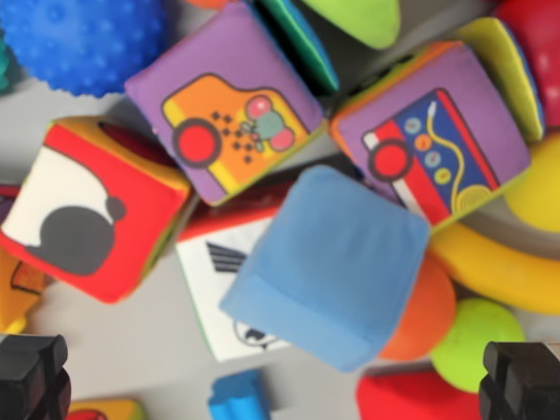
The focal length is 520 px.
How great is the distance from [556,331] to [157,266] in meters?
0.29

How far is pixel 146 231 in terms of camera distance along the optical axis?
282 mm

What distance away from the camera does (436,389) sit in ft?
1.19

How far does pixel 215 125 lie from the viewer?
0.27m

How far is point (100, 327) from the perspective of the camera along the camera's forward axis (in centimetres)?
38.8

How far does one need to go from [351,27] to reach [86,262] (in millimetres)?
185

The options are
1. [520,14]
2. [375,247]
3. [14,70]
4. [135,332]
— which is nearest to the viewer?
[375,247]

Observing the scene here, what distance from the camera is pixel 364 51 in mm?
329

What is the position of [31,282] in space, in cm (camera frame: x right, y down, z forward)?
(-16.2, 4.7, 34.2)

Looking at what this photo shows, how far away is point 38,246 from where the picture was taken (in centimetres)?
28.4

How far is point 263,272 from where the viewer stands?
0.786 ft

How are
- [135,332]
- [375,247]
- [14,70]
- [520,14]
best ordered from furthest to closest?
[135,332], [14,70], [520,14], [375,247]

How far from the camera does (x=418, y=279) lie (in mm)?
315

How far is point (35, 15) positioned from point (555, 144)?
0.29 m

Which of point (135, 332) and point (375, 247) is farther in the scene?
point (135, 332)

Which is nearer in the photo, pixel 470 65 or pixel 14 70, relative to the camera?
pixel 470 65

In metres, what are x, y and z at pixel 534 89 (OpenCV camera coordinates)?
(0.128, -0.060, 0.264)

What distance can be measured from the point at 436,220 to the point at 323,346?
9.1 cm

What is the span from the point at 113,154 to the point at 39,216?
0.05 meters

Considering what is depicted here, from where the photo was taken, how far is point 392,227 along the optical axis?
257 mm

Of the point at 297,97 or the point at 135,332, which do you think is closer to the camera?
the point at 297,97

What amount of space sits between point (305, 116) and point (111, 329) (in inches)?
9.05

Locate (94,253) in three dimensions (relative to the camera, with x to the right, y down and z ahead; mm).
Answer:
(-101, 24, 285)
